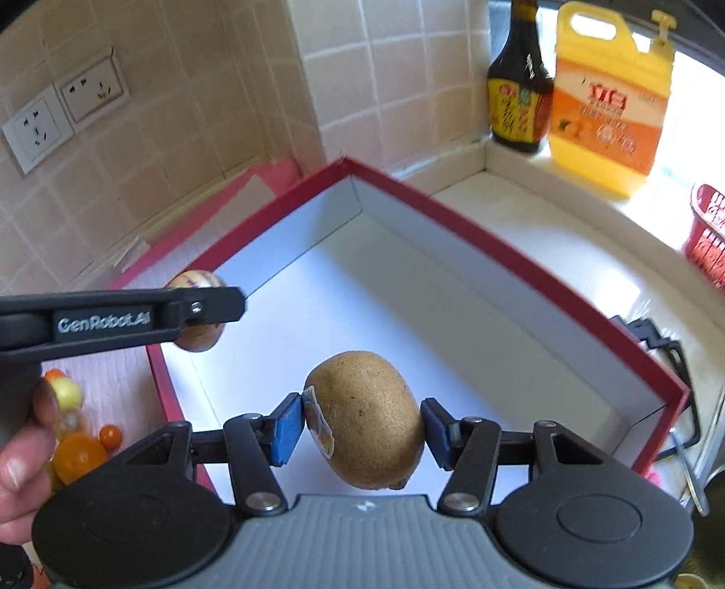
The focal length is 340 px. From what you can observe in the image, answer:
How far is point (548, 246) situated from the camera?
12.93 inches

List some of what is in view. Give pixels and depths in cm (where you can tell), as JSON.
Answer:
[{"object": "black wire rack", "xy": [666, 345]}, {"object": "brown kiwi", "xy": [367, 419], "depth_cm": 11.2}]

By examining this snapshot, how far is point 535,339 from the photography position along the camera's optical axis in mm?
207

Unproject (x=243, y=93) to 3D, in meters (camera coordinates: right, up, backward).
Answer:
(-0.166, 0.311, -0.363)

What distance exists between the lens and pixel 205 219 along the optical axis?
1.274ft

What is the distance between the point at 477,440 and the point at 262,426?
0.065m

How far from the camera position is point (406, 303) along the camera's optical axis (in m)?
0.252

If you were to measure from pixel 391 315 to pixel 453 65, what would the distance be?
0.312 meters

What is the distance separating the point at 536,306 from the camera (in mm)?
185

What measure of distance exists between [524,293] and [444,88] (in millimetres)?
290

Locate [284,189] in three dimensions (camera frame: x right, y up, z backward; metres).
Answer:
(-0.094, 0.154, -0.367)

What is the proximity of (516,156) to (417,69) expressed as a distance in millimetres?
177

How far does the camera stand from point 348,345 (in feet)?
0.801

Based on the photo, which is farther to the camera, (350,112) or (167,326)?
(350,112)

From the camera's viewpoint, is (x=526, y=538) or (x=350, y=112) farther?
(x=350, y=112)

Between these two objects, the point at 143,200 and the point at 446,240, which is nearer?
the point at 446,240

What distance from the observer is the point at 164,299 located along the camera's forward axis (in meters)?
0.110

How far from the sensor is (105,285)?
1.243 feet
